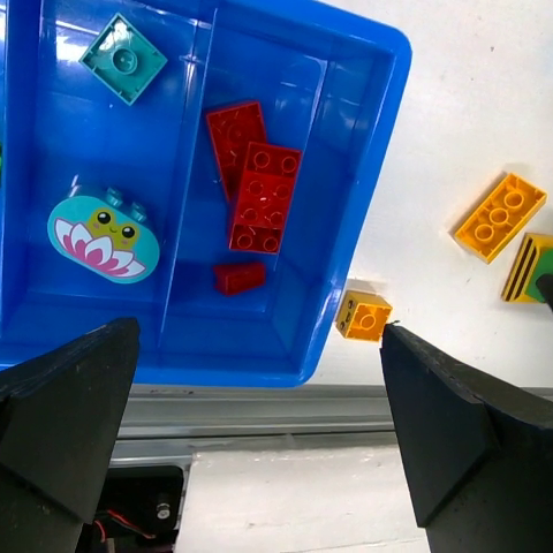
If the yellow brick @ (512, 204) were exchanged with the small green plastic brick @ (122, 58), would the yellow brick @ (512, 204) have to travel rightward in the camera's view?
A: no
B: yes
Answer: A
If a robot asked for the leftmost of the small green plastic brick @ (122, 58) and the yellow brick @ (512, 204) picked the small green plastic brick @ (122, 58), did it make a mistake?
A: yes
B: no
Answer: B
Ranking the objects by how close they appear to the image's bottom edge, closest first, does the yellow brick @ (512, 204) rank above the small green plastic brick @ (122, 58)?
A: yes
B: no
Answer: A
